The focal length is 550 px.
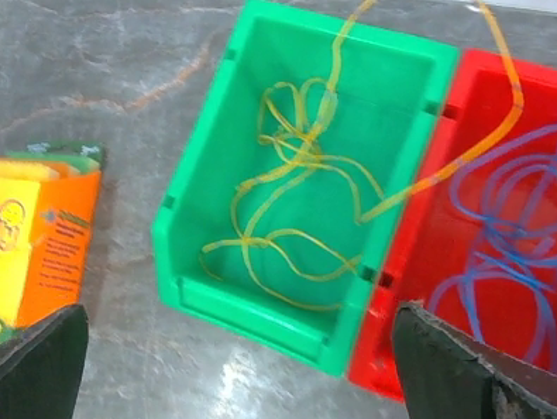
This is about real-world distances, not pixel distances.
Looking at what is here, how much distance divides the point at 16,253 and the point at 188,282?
10.7cm

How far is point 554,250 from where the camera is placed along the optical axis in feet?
1.054

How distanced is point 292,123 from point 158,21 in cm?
14.1

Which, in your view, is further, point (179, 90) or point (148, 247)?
point (179, 90)

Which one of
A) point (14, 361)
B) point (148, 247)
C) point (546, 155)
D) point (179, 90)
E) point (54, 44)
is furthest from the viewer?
point (54, 44)

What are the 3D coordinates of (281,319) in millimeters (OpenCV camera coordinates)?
(1, 61, 303)

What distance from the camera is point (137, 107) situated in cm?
40.7

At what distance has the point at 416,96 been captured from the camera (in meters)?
0.331

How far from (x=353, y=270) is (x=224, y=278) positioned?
0.082m

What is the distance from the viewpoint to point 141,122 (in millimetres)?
404

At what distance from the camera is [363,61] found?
1.035ft

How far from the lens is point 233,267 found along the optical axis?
0.360 m

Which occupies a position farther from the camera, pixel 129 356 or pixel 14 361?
pixel 129 356

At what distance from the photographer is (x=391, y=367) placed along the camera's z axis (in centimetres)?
28.2

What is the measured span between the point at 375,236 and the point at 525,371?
0.175 metres

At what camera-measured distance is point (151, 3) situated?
1.400ft

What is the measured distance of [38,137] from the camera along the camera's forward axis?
1.371 feet

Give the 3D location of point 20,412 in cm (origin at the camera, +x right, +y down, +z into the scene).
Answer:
(-5.0, 3.9, 10.0)

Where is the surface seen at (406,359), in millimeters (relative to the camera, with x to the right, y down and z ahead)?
(32, 38, 139)

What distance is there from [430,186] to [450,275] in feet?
0.264

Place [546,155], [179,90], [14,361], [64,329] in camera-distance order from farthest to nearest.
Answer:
[179,90]
[546,155]
[64,329]
[14,361]

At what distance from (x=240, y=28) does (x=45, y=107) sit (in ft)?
0.632

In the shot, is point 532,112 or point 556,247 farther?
point 556,247
